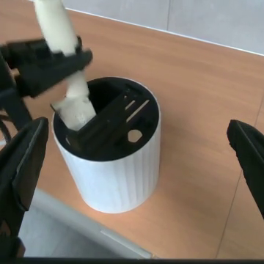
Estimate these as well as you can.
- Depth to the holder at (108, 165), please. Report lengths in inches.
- Approximately 11.9 inches
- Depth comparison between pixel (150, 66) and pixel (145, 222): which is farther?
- Pixel (150, 66)
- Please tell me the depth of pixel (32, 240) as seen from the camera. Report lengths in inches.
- Approximately 46.7 inches
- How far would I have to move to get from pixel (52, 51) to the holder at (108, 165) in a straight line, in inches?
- Approximately 6.0 inches
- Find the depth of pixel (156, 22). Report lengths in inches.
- Approximately 27.6 inches
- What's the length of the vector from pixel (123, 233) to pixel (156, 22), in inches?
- Approximately 22.9 inches
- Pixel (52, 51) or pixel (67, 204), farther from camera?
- Pixel (67, 204)
